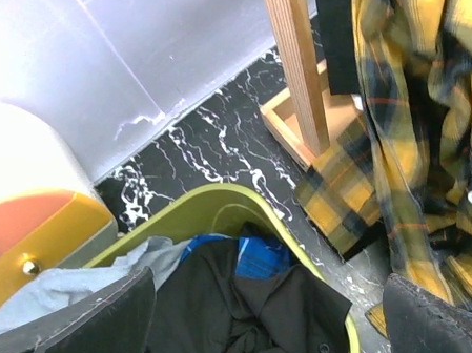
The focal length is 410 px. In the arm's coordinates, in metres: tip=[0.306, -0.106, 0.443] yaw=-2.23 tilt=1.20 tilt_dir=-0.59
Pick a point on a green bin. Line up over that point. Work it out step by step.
Green bin: pixel (217, 207)
Going straight down, the gripper lands at: (319, 337)
Offset right in the picture ≈ -0.119 m
Offset up in the picture ≈ 0.152 m
Picture right, in the arm's axes = (cos(yaw), sin(yaw)) = (cos(-2.23), sin(-2.23)) = (-0.612, -0.790)
Picture up, in the arm's axes = (-sin(yaw), cos(yaw)) = (0.790, -0.612)
Move = offset right × picture right + offset up × picture up = -0.119 × (-0.612, -0.790) + 0.152 × (0.790, -0.612) = (0.193, 0.001) m
New position = tip + move = (0.306, -0.106) + (0.193, 0.001) = (0.499, -0.105) m
Length of the move = √(0.193² + 0.001²) = 0.193 m
Lined up before moving (within 0.02 m)? 0.193 ≥ 0.02, so no
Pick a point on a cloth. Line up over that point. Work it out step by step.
Cloth: pixel (55, 289)
Going straight down, the gripper lands at: (319, 337)
Offset right in the picture ≈ -0.275 m
Offset up in the picture ≈ 0.045 m
Picture right, in the arm's axes = (cos(yaw), sin(yaw)) = (cos(-2.23), sin(-2.23)) = (-0.612, -0.790)
Picture up, in the arm's axes = (-sin(yaw), cos(yaw)) = (0.790, -0.612)
Move = offset right × picture right + offset up × picture up = -0.275 × (-0.612, -0.790) + 0.045 × (0.790, -0.612) = (0.204, 0.190) m
New position = tip + move = (0.306, -0.106) + (0.204, 0.190) = (0.510, 0.084) m
Length of the move = √(0.204² + 0.190²) = 0.279 m
Lined up before moving (within 0.02 m)? 0.279 ≥ 0.02, so no
